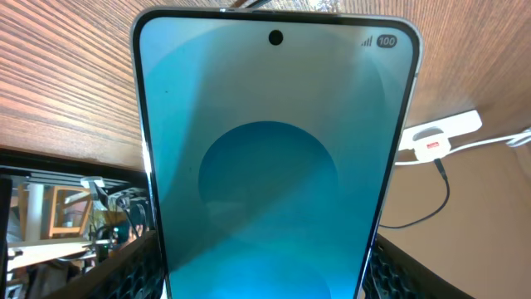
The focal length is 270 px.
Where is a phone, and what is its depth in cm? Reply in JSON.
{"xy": [275, 88], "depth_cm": 6.9}
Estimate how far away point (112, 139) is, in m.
0.306
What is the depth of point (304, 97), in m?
0.069
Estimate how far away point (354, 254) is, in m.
0.087
